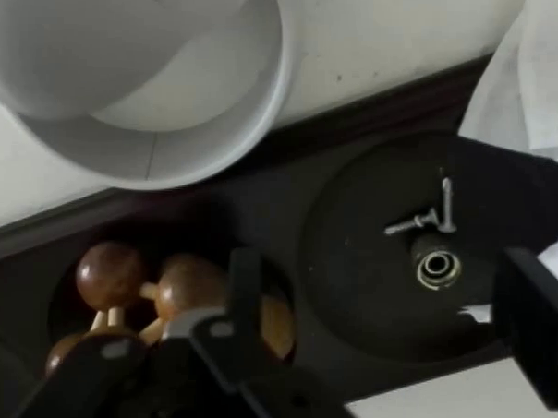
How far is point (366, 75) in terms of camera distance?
217 mm

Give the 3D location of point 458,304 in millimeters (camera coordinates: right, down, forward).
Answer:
(64, 35, 246)

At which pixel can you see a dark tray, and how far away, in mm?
(24, 280), 233 mm

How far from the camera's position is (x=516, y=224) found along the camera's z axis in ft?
0.766

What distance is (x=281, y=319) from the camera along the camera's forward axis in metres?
0.223

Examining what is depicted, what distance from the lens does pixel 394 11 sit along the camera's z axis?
0.209 m

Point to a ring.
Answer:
[436, 280]

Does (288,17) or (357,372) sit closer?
(288,17)

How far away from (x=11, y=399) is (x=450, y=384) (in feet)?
0.558

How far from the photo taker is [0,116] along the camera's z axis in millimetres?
219

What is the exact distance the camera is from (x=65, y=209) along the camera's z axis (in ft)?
0.754

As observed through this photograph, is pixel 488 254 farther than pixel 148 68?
Yes

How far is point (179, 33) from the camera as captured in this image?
4.86 inches

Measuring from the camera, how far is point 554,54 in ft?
0.655

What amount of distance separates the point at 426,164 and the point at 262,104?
6.1 cm

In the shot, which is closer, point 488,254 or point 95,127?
point 95,127

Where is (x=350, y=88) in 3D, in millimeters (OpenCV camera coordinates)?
(23, -39, 219)

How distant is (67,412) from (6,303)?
153 millimetres

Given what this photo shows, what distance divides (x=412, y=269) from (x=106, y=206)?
107 millimetres
